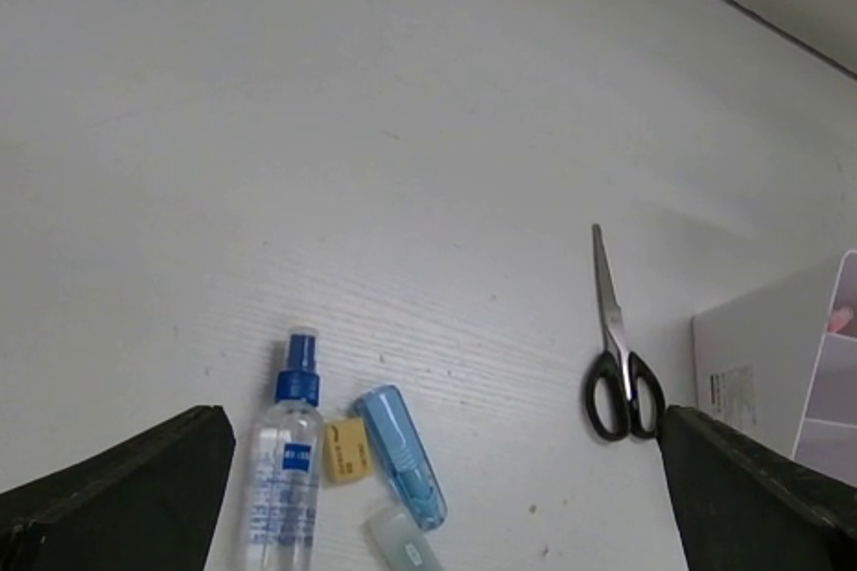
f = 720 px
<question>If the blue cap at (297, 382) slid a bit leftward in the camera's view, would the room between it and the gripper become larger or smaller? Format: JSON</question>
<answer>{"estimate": "larger"}</answer>
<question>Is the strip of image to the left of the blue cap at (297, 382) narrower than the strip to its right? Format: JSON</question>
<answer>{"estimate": "yes"}</answer>
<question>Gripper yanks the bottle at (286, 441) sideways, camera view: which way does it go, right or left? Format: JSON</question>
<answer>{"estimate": "right"}</answer>
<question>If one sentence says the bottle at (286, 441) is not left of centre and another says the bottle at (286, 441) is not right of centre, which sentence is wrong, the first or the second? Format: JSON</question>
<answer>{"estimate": "the first"}</answer>
